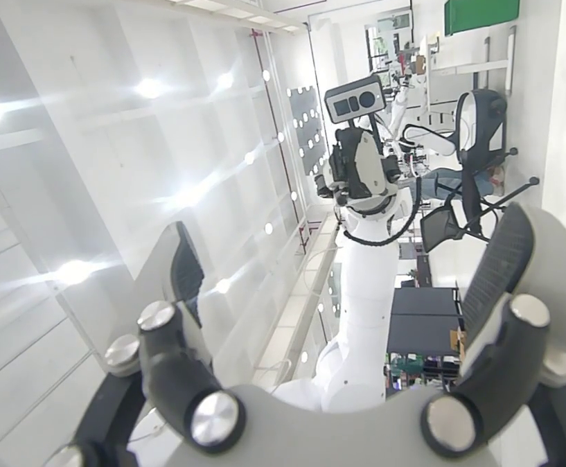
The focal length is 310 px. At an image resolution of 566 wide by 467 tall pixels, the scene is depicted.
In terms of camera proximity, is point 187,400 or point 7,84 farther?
point 7,84

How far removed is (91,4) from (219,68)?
1771 millimetres

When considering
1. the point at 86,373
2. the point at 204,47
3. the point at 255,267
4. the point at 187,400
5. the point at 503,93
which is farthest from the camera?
the point at 255,267

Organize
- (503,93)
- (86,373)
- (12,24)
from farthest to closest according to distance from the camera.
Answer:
(86,373)
(12,24)
(503,93)

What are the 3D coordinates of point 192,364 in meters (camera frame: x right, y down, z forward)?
(-0.019, 0.029, 0.079)

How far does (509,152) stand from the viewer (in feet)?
6.957

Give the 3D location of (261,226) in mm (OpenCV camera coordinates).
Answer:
(-328, -162, 5875)

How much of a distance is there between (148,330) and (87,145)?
4.278m

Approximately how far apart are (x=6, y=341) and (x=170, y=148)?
254.5cm

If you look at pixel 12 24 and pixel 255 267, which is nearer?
pixel 12 24

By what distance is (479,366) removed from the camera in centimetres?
6.3

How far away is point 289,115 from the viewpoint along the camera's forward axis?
6183 millimetres

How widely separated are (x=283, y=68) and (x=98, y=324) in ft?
17.294

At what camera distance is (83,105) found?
369.3 cm

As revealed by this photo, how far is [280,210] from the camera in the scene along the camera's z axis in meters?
6.355

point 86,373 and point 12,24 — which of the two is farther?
point 86,373

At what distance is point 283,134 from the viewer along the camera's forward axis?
6.299 metres

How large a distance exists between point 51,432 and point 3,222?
2.128 meters

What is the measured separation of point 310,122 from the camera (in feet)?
20.199

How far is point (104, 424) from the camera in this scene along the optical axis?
0.253ft

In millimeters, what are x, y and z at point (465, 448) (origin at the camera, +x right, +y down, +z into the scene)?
(32, 37, 53)

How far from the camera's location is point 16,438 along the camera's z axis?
353.5cm

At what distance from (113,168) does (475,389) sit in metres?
4.378
